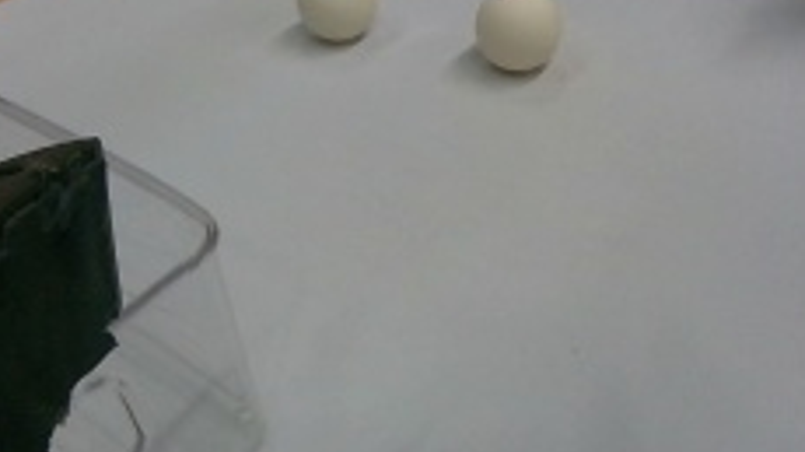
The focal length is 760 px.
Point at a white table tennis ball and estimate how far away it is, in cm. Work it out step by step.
Position in the image: (516, 29)
Opposite edges: (477, 28), (561, 28)
Size in the image = 561 - 477 = 84 px
Actual size ~ 3.8 cm
Distance = focal length * actual size / size in the image = 760 * 3.8 / 84 = 34.4 cm
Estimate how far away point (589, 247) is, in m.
0.270
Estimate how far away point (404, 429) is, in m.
0.217
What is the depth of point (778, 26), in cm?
38.2
